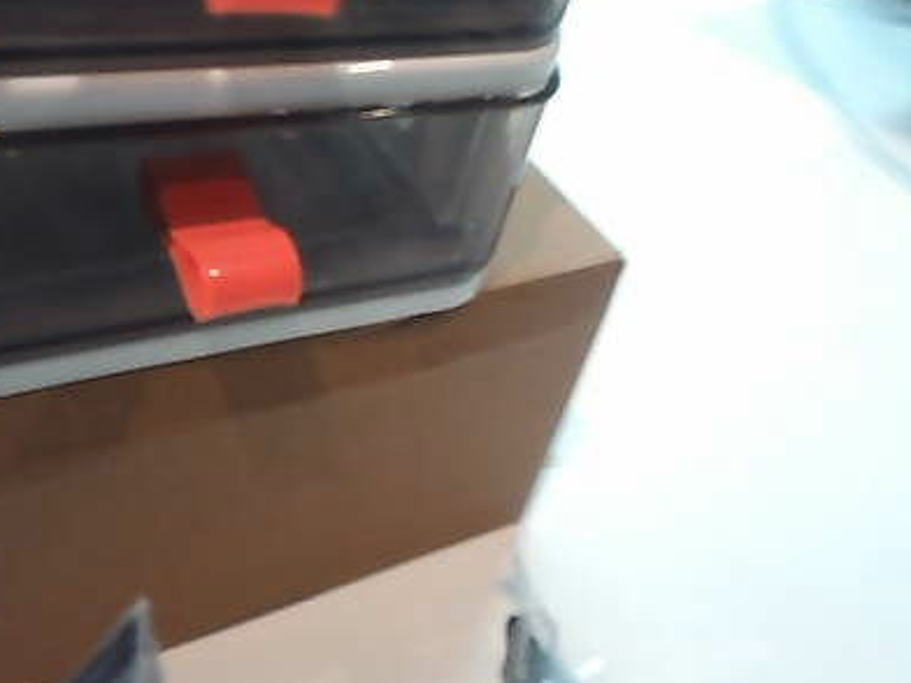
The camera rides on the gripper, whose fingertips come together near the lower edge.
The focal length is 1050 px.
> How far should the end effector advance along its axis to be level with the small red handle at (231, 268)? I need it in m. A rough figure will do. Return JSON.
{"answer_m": 0.07}
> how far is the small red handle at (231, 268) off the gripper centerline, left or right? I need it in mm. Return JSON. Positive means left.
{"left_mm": 21}
